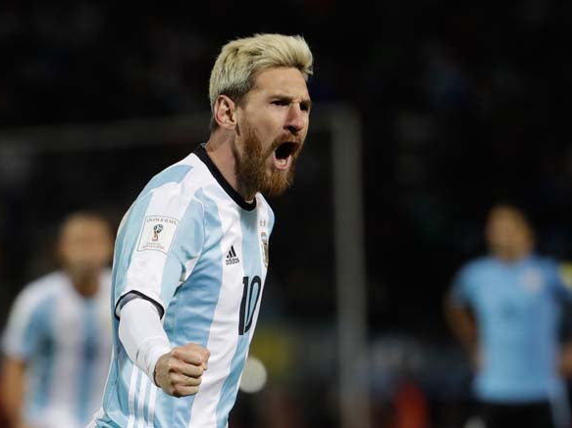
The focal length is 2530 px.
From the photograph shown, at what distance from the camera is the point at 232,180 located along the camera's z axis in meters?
6.84

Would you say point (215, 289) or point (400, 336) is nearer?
point (215, 289)

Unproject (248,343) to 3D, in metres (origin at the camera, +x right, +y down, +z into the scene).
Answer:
(-0.10, 0.35, 6.84)

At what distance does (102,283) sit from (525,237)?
3.29 m

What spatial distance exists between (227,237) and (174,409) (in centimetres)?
50

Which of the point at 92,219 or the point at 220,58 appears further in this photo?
the point at 92,219

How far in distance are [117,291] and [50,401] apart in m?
7.39

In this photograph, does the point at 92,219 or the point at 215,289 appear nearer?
the point at 215,289

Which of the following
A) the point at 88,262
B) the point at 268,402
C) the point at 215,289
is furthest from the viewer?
the point at 268,402

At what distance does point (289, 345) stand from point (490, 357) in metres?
5.62

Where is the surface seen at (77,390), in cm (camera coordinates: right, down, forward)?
(-111, 94, 1345)

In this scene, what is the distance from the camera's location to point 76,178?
2475 cm

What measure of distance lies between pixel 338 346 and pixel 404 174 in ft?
15.8

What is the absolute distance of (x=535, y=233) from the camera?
23966mm

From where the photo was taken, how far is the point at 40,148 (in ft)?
84.0

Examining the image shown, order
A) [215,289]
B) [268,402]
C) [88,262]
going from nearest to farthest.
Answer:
[215,289], [88,262], [268,402]

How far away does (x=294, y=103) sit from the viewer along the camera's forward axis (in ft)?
21.9

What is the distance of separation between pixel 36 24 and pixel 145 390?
25818 mm

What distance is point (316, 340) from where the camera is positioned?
71.1 ft

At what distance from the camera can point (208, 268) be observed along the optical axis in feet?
21.3

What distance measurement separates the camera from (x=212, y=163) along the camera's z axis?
685cm

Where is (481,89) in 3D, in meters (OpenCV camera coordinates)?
(2.11, -1.34, 27.28)

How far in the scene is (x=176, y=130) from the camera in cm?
2372
